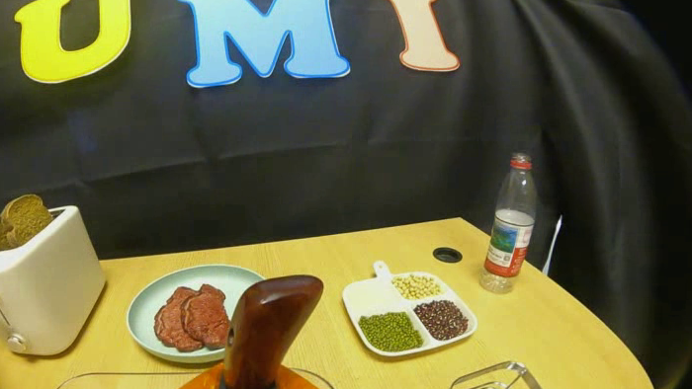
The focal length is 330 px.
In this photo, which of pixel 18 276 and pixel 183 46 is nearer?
pixel 18 276

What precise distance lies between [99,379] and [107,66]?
0.644 m

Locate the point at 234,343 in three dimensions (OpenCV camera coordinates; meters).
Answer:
(-0.032, 0.052, 0.083)

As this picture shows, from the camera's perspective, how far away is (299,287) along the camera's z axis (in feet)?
0.278

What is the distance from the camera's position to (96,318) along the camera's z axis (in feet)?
1.046

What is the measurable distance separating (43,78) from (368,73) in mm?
707

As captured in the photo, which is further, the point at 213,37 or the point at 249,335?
the point at 213,37

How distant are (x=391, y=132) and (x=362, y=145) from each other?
81 mm

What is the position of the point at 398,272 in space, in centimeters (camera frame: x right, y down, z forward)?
(9.1, 13.8, 49.8)

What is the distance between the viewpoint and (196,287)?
418 millimetres

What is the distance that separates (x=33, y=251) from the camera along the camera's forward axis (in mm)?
221

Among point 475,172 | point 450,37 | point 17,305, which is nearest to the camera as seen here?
point 17,305

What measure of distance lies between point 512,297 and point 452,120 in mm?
493

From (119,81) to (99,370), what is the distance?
1.957ft

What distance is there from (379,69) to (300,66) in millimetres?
176

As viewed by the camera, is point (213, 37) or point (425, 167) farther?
point (425, 167)

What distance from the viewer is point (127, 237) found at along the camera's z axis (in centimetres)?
55.7

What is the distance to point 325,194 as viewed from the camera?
0.689 m

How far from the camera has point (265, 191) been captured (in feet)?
2.110

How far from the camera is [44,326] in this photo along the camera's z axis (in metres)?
0.215

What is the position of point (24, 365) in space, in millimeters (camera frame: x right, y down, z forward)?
(-396, 250, 185)

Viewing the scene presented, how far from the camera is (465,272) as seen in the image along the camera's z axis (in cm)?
49.9

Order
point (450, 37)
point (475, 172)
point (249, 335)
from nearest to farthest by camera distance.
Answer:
point (249, 335), point (450, 37), point (475, 172)
